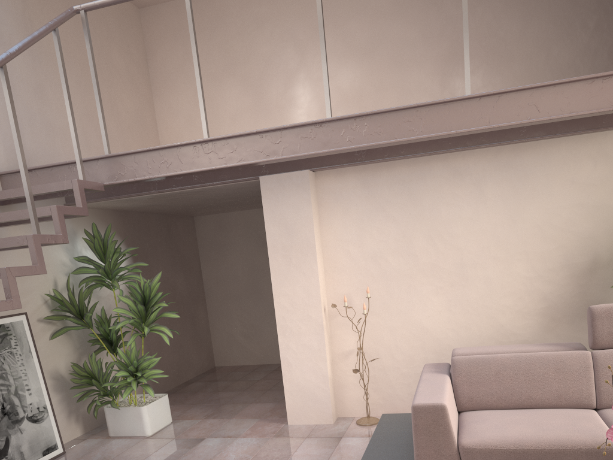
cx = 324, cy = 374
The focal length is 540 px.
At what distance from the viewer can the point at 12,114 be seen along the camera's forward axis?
10.4 ft

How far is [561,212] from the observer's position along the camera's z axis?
3.92 metres

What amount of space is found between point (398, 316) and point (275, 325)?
10.2 feet

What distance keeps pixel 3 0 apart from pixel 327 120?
2.98m

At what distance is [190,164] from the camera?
12.4 feet

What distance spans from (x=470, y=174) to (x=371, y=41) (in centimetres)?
260

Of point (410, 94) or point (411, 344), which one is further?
point (410, 94)

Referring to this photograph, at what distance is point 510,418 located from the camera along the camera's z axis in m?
3.04

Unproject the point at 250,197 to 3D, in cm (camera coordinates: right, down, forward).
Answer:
(-76, -182, 555)

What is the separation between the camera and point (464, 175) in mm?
4016

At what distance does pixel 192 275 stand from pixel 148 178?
3235mm

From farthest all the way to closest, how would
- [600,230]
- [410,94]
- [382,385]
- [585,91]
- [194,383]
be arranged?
[194,383] → [410,94] → [382,385] → [600,230] → [585,91]

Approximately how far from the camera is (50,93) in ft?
15.5

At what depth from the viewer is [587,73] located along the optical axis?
5.21 m

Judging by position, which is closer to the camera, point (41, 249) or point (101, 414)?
point (41, 249)

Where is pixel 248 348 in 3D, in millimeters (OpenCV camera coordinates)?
(-1038, -357, 7399)

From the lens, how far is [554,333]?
13.5 ft

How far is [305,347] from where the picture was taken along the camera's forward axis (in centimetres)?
445

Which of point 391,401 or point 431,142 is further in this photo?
point 391,401

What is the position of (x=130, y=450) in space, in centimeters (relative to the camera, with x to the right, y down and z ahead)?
(-157, 61, 439)

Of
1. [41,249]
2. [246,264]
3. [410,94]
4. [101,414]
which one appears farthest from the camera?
[246,264]

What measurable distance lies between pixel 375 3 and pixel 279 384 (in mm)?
4057

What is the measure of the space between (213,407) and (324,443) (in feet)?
5.74
